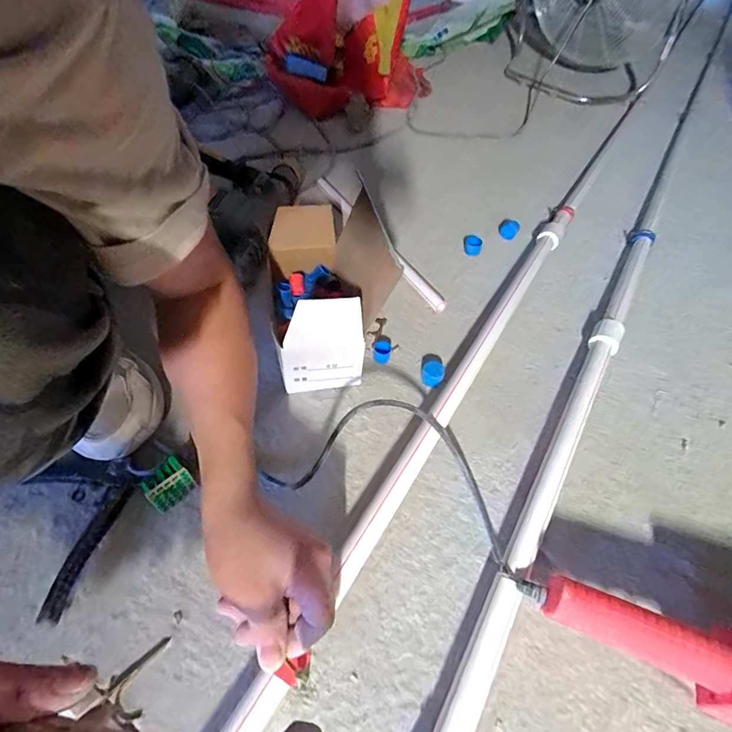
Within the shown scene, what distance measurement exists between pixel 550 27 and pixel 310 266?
1.309 metres

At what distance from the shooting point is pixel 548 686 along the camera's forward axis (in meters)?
0.324

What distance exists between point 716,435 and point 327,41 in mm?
1145

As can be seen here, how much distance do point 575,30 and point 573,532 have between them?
1386mm

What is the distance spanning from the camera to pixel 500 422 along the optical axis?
0.487 m

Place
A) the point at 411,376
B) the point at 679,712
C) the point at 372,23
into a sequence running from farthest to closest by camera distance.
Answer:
the point at 372,23 → the point at 411,376 → the point at 679,712

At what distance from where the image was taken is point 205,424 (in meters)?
0.334

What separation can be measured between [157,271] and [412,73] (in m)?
1.159

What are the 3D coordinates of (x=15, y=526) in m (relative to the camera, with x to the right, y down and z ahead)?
(-0.350, 0.159, 0.399)

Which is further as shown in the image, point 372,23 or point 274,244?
point 372,23

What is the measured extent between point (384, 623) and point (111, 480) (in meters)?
0.309

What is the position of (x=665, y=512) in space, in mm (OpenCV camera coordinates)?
(309, 151, 413)

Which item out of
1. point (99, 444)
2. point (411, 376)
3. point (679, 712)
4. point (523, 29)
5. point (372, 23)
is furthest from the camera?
point (523, 29)

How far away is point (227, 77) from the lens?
1104 millimetres

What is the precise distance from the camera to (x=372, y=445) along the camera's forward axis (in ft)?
1.513

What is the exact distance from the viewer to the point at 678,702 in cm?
31.7

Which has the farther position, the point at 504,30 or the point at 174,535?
the point at 504,30

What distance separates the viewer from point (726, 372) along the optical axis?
53.0 cm

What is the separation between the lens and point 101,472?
438 mm

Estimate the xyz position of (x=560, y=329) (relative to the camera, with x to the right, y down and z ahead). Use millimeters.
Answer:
(285, -53, 588)

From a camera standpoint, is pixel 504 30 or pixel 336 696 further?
pixel 504 30

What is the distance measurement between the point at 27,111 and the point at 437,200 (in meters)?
1.140

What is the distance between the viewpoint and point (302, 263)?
575 millimetres
